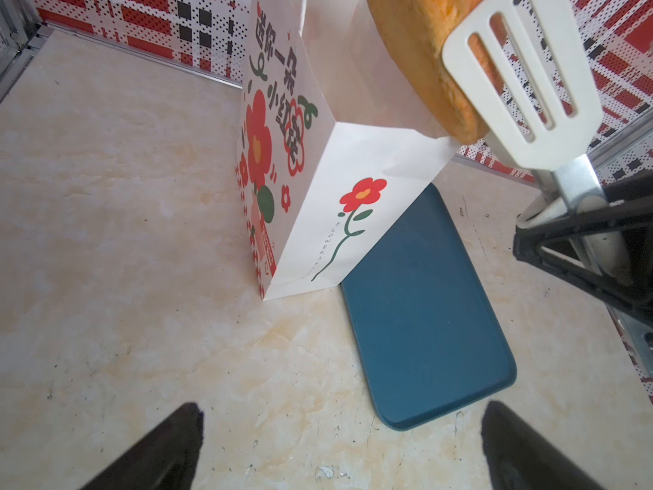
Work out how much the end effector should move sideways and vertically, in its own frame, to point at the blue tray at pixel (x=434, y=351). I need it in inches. 5.5 right, 8.9 down
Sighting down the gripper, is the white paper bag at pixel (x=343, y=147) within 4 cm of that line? no
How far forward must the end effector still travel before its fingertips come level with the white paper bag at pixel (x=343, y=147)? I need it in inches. 4.8
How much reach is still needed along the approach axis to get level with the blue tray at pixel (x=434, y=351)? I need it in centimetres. 26.2
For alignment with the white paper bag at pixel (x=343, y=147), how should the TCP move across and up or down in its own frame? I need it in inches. 0.1 right, 2.5 up
